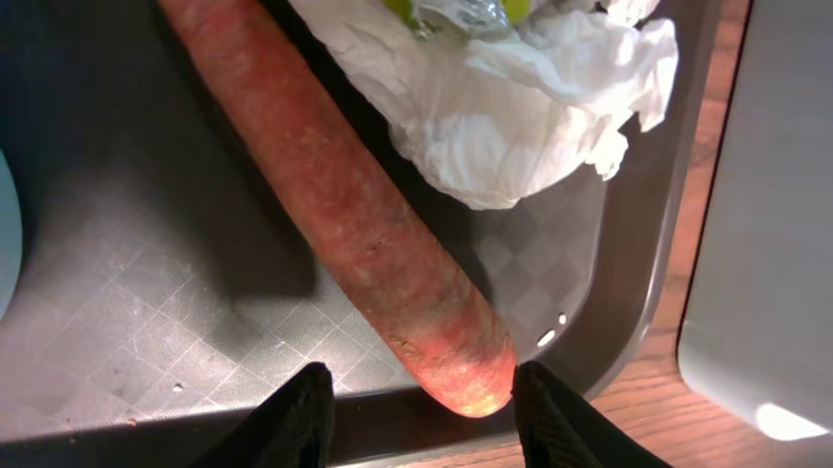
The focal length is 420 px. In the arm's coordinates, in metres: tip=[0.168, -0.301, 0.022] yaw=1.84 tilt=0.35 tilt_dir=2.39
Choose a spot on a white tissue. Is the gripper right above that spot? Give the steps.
White tissue: at (508, 111)
Going straight down, the gripper lands at: (408, 370)
Offset right in the picture ≈ 0.018 m
Offset up in the picture ≈ 0.059 m
Picture right, in the arm's axes = (cos(yaw), sin(yaw)) = (cos(1.84), sin(1.84)) = (-0.266, 0.964)
Picture up, in the arm's axes = (-sin(yaw), cos(yaw)) = (-0.964, -0.266)
Move = offset right × picture right + offset up × picture up = 0.018 × (-0.266, 0.964) + 0.059 × (-0.964, -0.266) = (-0.062, 0.002) m
Target = tip + move = (0.168, -0.301) + (-0.062, 0.002) = (0.106, -0.299) m
Distance to move = √((-0.062)² + 0.002²) = 0.062 m
Lined up (within 0.02 m)? 0.062 ≥ 0.02, so no
